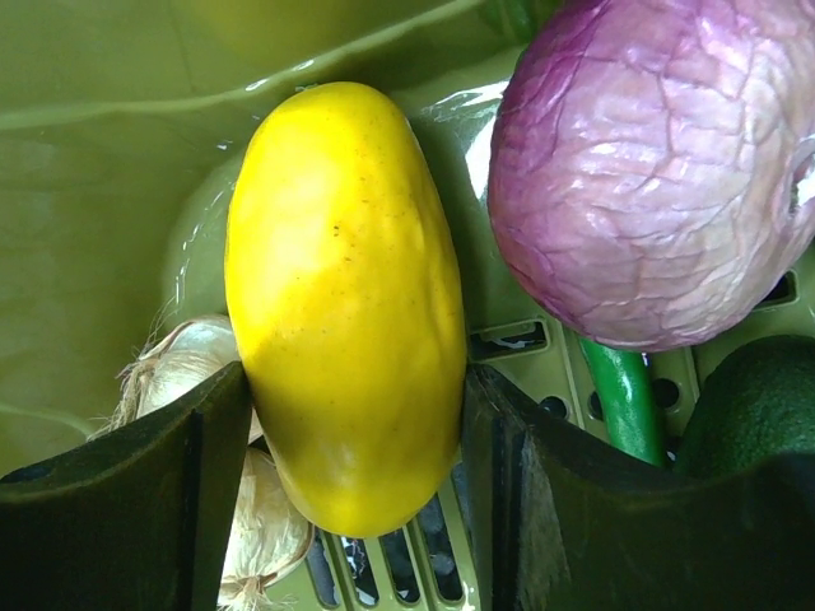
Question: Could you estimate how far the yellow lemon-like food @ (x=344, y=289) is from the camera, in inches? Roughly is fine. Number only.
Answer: 4

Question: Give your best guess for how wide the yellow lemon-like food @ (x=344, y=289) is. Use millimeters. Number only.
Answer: 53

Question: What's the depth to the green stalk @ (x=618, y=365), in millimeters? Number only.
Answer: 149

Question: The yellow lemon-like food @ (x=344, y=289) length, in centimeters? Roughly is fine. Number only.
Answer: 10

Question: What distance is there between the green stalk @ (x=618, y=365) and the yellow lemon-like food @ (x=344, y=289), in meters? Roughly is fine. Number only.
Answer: 0.08

